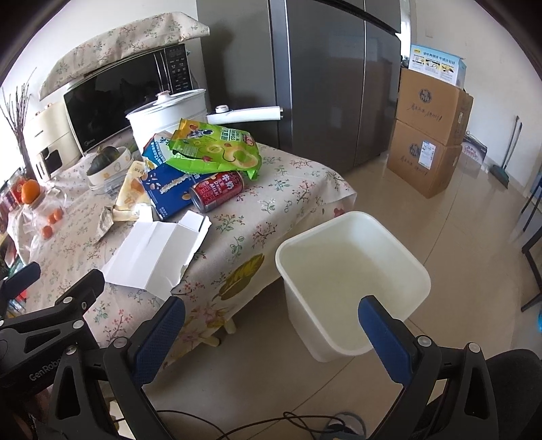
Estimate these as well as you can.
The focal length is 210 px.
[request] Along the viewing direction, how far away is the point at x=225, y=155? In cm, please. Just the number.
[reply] 33.8
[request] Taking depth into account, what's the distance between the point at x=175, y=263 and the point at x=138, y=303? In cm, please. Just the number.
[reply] 8.1
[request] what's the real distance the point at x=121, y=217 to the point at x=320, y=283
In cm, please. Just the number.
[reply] 47.3
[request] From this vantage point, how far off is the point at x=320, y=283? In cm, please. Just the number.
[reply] 50.2
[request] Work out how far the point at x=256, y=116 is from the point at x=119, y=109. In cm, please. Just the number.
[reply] 47.5
